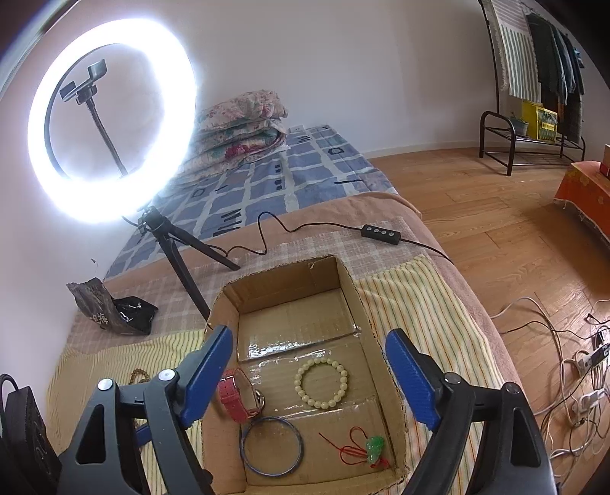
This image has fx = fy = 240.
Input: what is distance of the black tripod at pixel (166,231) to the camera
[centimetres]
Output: 29.0
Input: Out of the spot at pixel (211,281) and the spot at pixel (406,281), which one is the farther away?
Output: spot at pixel (211,281)
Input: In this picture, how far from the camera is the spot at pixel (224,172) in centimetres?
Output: 98.0
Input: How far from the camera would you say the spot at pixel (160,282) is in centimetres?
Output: 45.8
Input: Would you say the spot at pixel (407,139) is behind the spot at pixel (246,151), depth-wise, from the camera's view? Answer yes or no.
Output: yes
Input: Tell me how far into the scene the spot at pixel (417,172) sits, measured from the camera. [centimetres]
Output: 120.9
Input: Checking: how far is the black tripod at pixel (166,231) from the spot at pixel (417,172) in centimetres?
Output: 135.2
